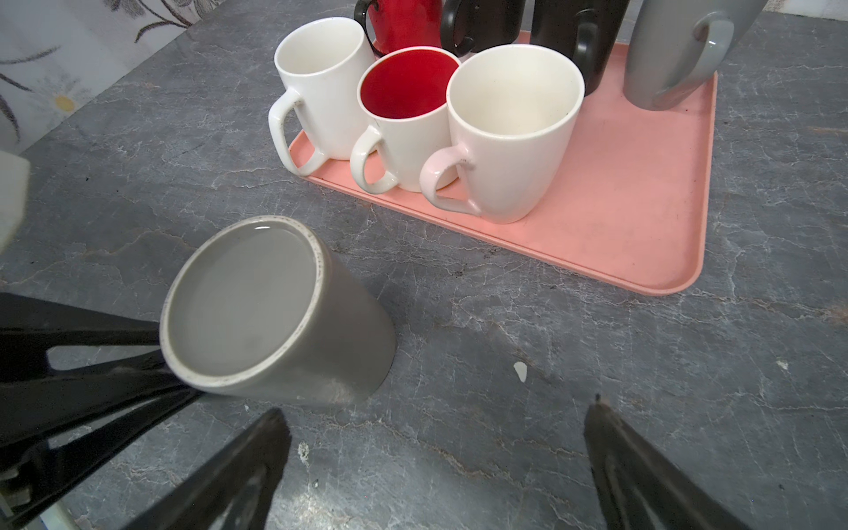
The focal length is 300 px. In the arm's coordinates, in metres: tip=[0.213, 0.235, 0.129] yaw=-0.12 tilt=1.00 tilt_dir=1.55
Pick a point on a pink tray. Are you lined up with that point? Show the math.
Pink tray: at (619, 206)
Going straight down, the gripper lands at: (462, 433)
Error right in the picture ≈ 0.141 m
Error up in the picture ≈ 0.153 m
Picture right, in the arm's axes = (cos(yaw), sin(yaw)) = (cos(-0.12), sin(-0.12)) = (0.993, -0.120)
Picture up, in the arm's axes = (-sin(yaw), cos(yaw)) = (0.120, 0.993)
Move = error right × picture right + error up × picture up = 0.141 × (0.993, -0.120) + 0.153 × (0.120, 0.993) = (0.158, 0.135) m
New position = tip + move = (0.213, 0.235) + (0.158, 0.135) = (0.371, 0.370) m
Distance to move = √(0.158² + 0.135²) = 0.208 m
Lined up (within 0.02 m)? 0.208 ≥ 0.02, so no
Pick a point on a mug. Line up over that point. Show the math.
Mug: at (256, 312)
Going straight down, the gripper lands at: (462, 433)
Error right in the picture ≈ -0.085 m
Error up in the picture ≈ 0.046 m
Picture right, in the arm's axes = (cos(yaw), sin(yaw)) = (cos(-0.12), sin(-0.12)) = (0.993, -0.120)
Picture up, in the arm's axes = (-sin(yaw), cos(yaw)) = (0.120, 0.993)
Move = error right × picture right + error up × picture up = -0.085 × (0.993, -0.120) + 0.046 × (0.120, 0.993) = (-0.079, 0.056) m
New position = tip + move = (0.213, 0.235) + (-0.079, 0.056) = (0.134, 0.291) m
Distance to move = √((-0.079)² + 0.056²) = 0.097 m
Lined up before moving (within 0.02 m)? 0.097 ≥ 0.02, so no
